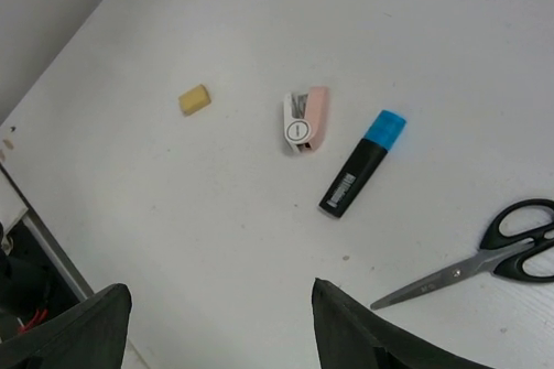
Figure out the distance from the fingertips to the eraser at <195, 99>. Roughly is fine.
39 cm.
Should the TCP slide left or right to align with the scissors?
Right.
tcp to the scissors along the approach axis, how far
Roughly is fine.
12 cm.
